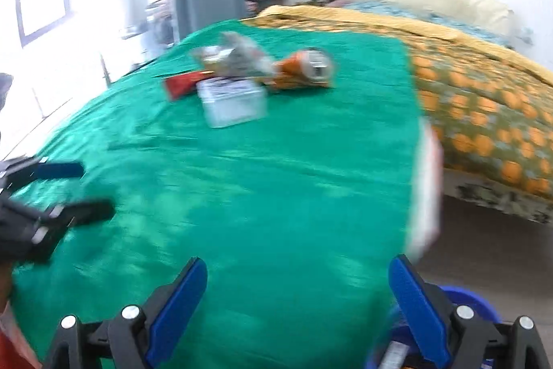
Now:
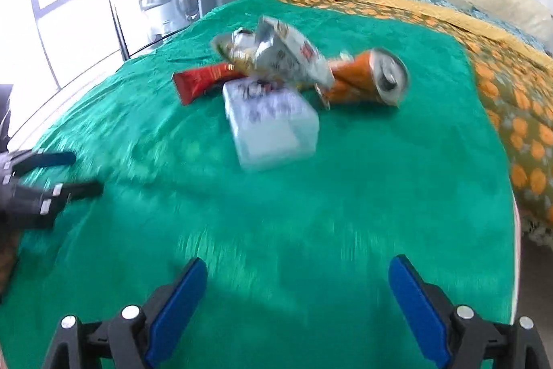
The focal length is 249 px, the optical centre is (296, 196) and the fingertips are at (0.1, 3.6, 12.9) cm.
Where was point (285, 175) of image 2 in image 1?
[242, 128]
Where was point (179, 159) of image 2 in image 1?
[169, 129]
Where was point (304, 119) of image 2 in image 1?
[253, 92]
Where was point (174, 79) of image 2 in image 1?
[161, 86]
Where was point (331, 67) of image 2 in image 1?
[276, 63]
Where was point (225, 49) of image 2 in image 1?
[198, 57]
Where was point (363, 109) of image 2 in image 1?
[304, 91]
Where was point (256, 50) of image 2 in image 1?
[220, 55]
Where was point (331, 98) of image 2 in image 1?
[279, 85]
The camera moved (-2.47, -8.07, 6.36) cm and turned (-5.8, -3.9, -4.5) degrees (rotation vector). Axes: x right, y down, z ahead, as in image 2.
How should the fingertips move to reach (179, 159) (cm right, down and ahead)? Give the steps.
Same point in image 1: (169, 129)
Lens distortion: too large to triangulate
Depth by eye ~ 18.3 cm
Right of the camera ~ -9.4 cm
Down from the camera ~ -2.9 cm
From the fingertips = (right, down, depth) - fingertips = (-9.4, -2.9, 18.3) - (0.1, 3.6, 12.9) = (-9.5, -6.5, 5.4) cm
If I closed now, would that point be between the fingertips? no
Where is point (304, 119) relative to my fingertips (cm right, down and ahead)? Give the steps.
Same point in image 1: (253, 92)
Lens distortion: too large to triangulate
Depth by eye ~ 16.3 cm
Right of the camera ~ 0.6 cm
Down from the camera ~ -5.2 cm
From the fingertips = (right, down, depth) - fingertips = (0.6, -5.2, 16.3) - (0.1, 3.6, 12.9) = (0.5, -8.8, 3.4) cm
If I closed now, would that point be between the fingertips? no
